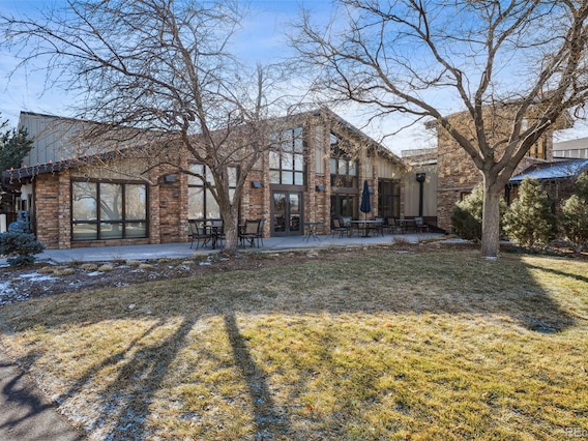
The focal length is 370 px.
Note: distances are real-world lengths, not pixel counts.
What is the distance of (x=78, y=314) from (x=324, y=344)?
3269 mm

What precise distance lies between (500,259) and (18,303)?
31.0ft

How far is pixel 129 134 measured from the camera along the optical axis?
25.9 ft

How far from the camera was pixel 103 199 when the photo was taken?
40.6 ft

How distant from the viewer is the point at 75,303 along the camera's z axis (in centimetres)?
529

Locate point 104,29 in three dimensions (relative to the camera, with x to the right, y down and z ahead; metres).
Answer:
(-3.43, -3.45, 6.80)

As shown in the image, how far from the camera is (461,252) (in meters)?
10.2

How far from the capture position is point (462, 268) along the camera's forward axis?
736 centimetres

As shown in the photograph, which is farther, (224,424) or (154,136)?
(154,136)

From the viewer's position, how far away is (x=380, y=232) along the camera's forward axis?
18278mm

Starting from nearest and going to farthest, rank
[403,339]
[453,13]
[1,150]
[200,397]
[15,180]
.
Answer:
[200,397], [403,339], [453,13], [15,180], [1,150]

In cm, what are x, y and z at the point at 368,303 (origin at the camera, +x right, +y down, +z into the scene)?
(100, 113, 502)

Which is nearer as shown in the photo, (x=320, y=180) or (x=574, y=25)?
(x=574, y=25)

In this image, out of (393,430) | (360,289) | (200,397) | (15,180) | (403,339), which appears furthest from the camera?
(15,180)

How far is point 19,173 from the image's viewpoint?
34.5 feet

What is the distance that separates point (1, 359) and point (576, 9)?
956cm

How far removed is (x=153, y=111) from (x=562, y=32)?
7.92 meters

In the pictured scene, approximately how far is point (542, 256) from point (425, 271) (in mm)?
4381

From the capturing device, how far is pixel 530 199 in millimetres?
10115

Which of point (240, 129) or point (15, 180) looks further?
point (15, 180)

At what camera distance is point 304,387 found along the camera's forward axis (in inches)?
110

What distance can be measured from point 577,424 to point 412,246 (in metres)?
9.82

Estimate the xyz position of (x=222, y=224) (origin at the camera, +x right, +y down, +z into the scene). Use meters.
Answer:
(-2.36, 0.12, 12.28)
